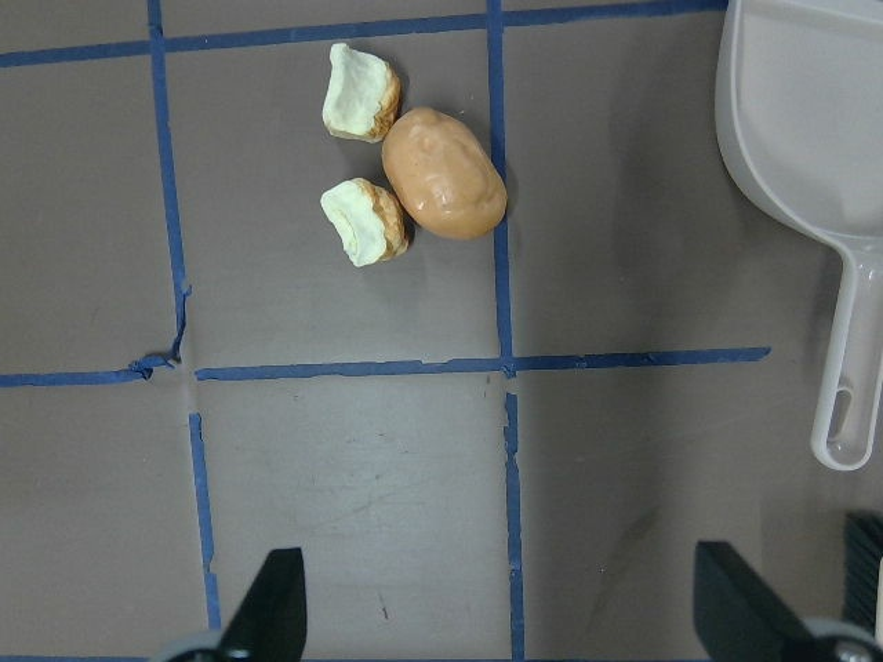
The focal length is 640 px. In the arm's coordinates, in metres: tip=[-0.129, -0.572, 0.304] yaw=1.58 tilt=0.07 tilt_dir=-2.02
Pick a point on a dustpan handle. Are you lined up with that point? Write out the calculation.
Dustpan handle: at (845, 426)
Spot straight below the gripper: (493, 377)
Offset right in the image ≈ 0.206 m
Offset up in the image ≈ -0.020 m
Image right, in the arm's axes = (cos(yaw), sin(yaw)) = (cos(1.58), sin(1.58)) = (-0.009, 1.000)
Image up, in the arm's axes = (-sin(yaw), cos(yaw)) = (-1.000, -0.009)
Move = offset right × image right + offset up × image up = 0.206 × (-0.009, 1.000) + (-0.020) × (-1.000, -0.009) = (0.018, 0.206) m
Target = tip + move = (-0.129, -0.572) + (0.018, 0.206) = (-0.111, -0.366) m
Length of the move = √(0.018² + 0.206²) = 0.207 m
Lined up (within 0.02 m)? 0.207 ≥ 0.02, so no
